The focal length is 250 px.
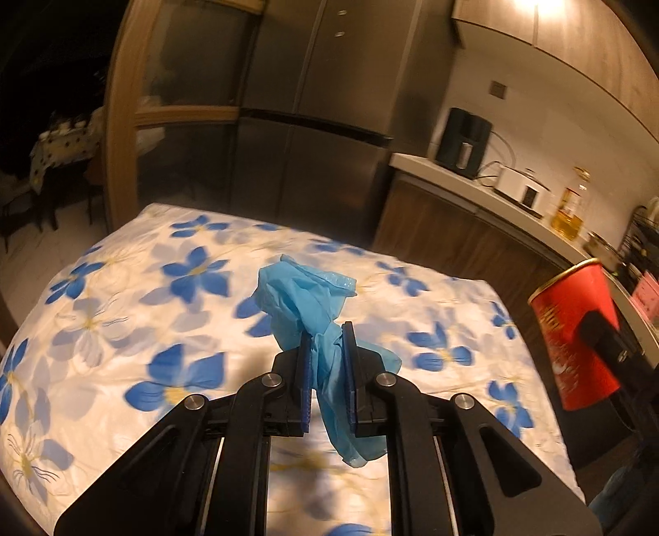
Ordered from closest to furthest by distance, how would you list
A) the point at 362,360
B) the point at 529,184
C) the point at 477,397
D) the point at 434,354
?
the point at 362,360
the point at 477,397
the point at 434,354
the point at 529,184

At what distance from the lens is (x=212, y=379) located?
0.187m

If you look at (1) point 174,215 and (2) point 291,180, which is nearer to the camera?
(1) point 174,215

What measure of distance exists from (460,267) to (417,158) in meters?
0.467

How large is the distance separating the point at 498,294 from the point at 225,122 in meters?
1.364

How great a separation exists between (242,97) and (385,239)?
35.61 inches

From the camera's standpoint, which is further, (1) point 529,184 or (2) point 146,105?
(1) point 529,184

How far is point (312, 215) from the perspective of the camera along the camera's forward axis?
0.942m

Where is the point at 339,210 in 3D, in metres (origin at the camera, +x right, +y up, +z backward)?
(0.039, 0.207, -0.876)

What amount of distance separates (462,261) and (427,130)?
0.664 m

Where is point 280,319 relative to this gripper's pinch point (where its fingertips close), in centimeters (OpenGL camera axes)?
(-2.1, 1.3, 2.0)

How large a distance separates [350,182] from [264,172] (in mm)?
402

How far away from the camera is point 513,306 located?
749 mm

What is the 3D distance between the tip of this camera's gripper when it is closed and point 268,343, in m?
0.131

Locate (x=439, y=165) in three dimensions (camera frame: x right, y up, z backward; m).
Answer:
(0.510, 0.479, -1.019)

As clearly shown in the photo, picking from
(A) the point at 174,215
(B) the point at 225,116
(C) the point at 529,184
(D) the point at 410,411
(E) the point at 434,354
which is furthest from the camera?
(B) the point at 225,116

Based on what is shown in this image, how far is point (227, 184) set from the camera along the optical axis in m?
1.154

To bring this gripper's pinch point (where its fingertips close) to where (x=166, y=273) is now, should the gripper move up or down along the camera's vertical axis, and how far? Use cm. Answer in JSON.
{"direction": "up", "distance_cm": 2.9}

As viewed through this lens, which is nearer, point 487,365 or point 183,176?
point 487,365

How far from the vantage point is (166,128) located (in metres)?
0.778

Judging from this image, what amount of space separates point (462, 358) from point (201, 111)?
3.946 ft

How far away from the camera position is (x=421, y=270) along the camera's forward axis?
48.2 cm

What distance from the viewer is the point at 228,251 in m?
0.350

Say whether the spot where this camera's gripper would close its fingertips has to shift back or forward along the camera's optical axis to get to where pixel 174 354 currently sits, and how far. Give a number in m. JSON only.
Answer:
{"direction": "forward", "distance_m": 0.062}

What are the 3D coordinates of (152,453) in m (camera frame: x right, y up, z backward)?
(-0.045, -0.046, -0.040)

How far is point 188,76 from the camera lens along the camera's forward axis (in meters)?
0.722

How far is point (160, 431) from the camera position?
4.6cm
